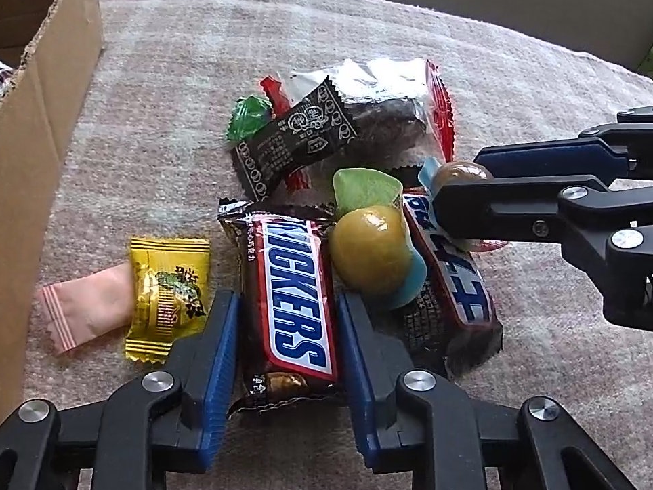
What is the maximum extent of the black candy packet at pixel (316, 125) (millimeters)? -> Looks like 49 millimeters.
